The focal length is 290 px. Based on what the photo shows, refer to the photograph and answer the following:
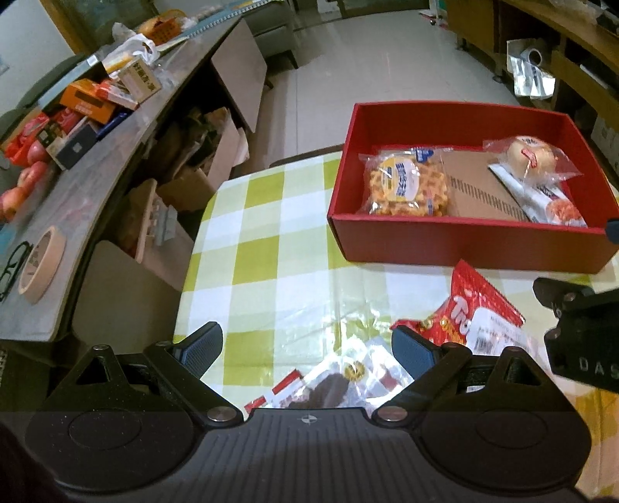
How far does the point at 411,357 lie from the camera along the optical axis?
0.365 feet

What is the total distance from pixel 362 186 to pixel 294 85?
1.029m

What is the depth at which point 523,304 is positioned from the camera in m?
0.198

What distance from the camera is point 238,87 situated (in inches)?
26.85

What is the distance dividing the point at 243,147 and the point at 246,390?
59.4cm

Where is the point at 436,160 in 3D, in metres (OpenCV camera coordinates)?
(0.122, -0.095, 0.244)

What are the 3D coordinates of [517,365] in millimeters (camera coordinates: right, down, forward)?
(69, 35, 72)

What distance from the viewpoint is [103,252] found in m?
0.243

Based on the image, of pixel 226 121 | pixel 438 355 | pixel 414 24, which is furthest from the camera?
pixel 414 24

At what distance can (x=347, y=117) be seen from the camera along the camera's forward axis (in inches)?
32.60

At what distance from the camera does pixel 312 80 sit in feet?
3.426

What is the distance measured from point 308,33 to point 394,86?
1.171 metres

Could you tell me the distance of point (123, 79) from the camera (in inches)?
14.86

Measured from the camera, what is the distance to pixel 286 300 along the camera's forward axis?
10.84 inches

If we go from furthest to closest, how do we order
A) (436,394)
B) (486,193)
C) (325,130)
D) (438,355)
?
(325,130) → (486,193) → (438,355) → (436,394)

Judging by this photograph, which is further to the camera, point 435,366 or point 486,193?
point 486,193

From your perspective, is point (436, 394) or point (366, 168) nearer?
point (436, 394)

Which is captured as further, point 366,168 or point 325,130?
point 325,130

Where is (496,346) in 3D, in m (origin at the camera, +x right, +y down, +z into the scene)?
(0.139, 0.063, 0.173)

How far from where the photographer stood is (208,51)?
1.714 ft

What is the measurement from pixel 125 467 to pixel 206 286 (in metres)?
0.292

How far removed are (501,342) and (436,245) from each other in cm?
9.3

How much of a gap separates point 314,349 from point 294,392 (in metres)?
0.042
